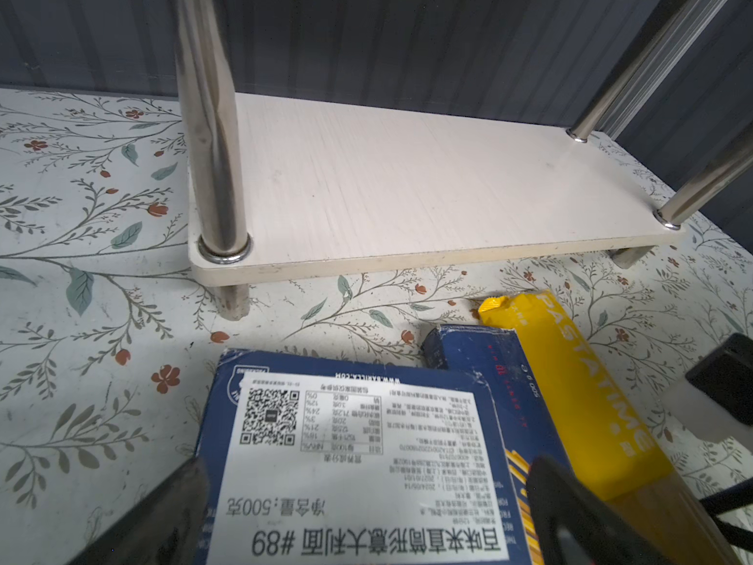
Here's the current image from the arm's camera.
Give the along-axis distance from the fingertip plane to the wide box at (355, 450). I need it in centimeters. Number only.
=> 3.4
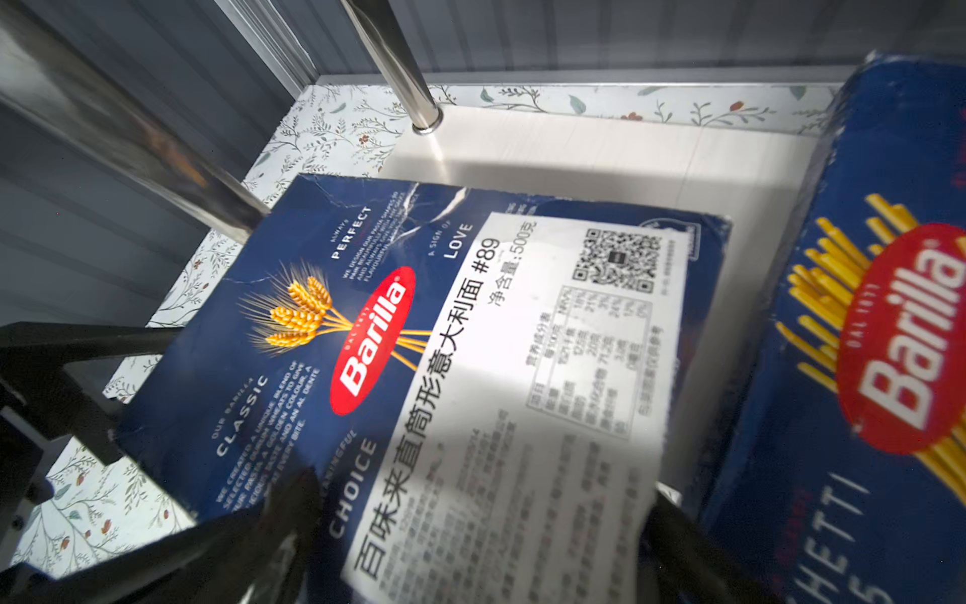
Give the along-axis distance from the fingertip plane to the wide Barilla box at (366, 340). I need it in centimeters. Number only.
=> 3.3
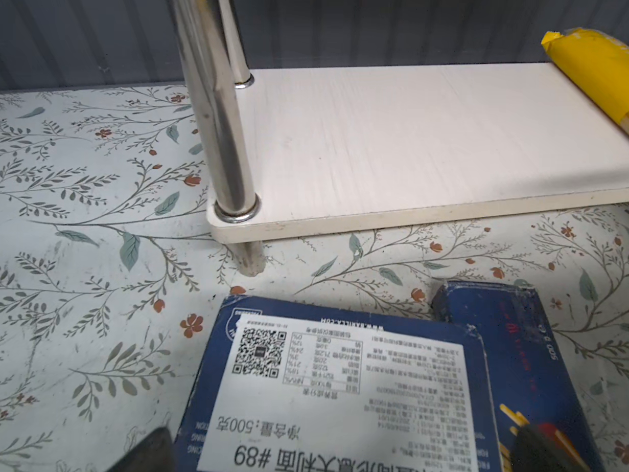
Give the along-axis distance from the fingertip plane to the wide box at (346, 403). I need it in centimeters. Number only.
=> 4.7
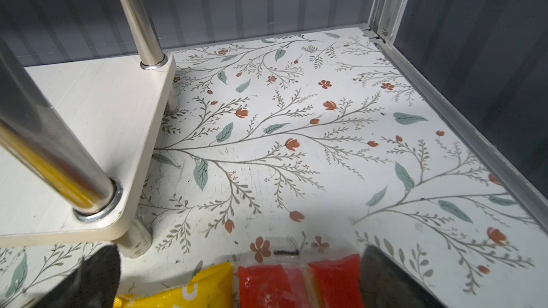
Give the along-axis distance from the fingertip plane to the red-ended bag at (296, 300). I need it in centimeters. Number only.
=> 2.3
